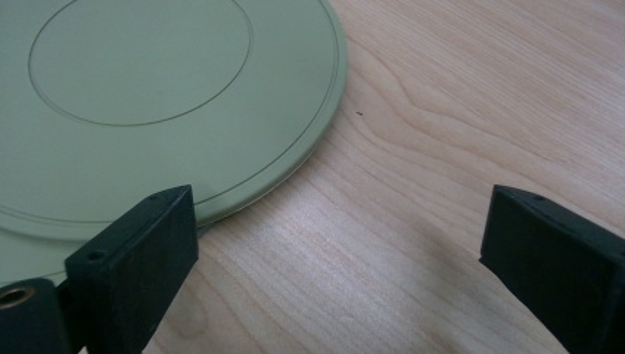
nearer the camera? the spot at pixel (596,165) or the spot at pixel (270,275)
Reply in plain English. Answer: The spot at pixel (270,275) is the nearer one.
nearer the camera? the spot at pixel (227,198) or the spot at pixel (584,33)
Reply in plain English. Answer: The spot at pixel (227,198) is the nearer one.
nearer the camera? the spot at pixel (198,310) or the spot at pixel (72,25)
Reply in plain English. Answer: The spot at pixel (198,310) is the nearer one.
nearer the camera? the spot at pixel (372,154) or the top plate at (170,89)
Reply in plain English. Answer: The top plate at (170,89) is the nearer one.
Tell me how far it is between the spot at pixel (372,154) and the top plate at (170,89). In metres, please. Reply in plain English. Answer: 0.077 m
